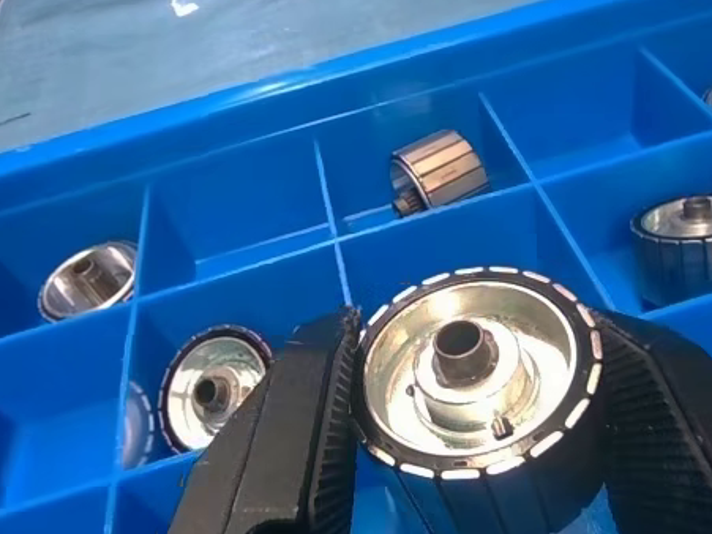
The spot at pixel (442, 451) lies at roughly 0.079 m from the camera.
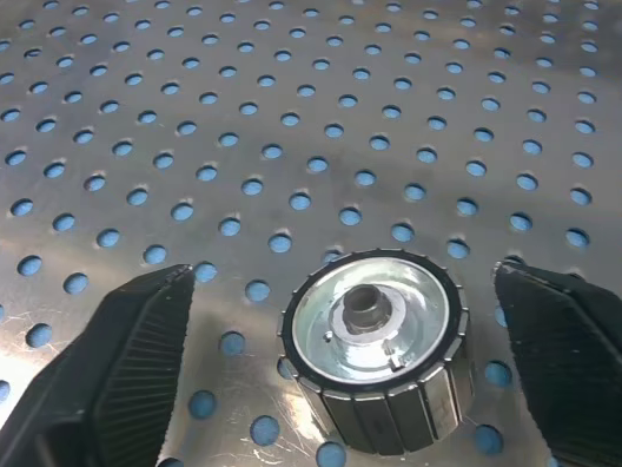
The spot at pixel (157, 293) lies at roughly 0.087 m from the camera.
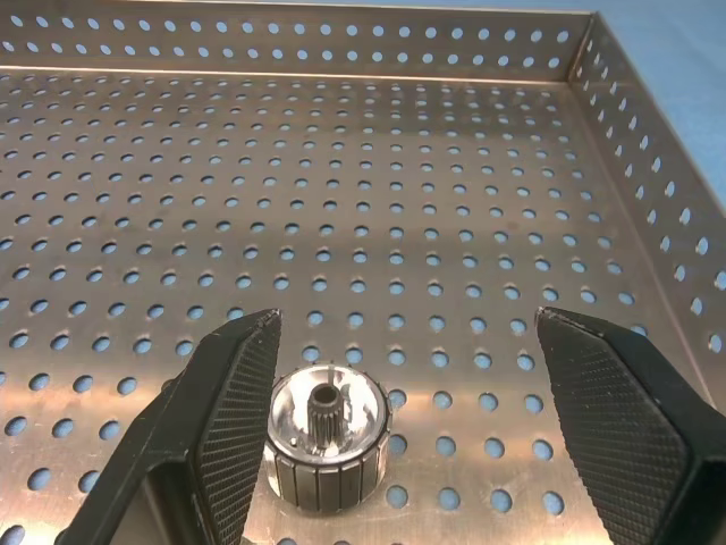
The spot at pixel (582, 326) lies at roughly 0.083 m from the camera.
